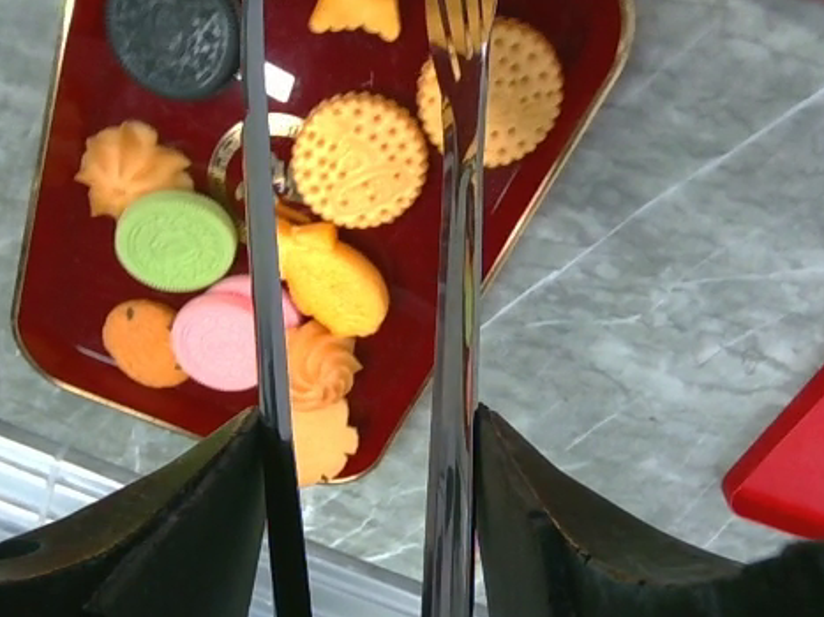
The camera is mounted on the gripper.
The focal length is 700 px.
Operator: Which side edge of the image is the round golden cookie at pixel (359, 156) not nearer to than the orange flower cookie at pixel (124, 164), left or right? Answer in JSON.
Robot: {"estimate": "left"}
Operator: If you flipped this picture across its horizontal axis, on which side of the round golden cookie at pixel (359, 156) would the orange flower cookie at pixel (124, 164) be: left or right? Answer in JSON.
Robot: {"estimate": "left"}
